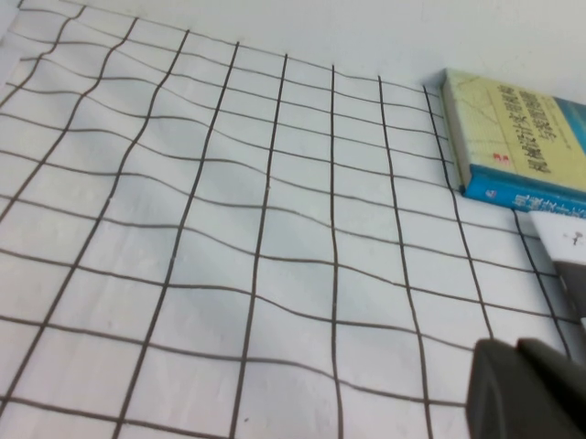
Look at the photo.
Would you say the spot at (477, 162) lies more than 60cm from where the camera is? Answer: No
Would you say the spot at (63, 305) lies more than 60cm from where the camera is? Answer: No
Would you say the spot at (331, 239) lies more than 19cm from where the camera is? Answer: Yes
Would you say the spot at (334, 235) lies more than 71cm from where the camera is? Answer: No
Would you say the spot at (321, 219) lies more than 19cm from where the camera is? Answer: Yes
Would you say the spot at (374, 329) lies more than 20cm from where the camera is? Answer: Yes
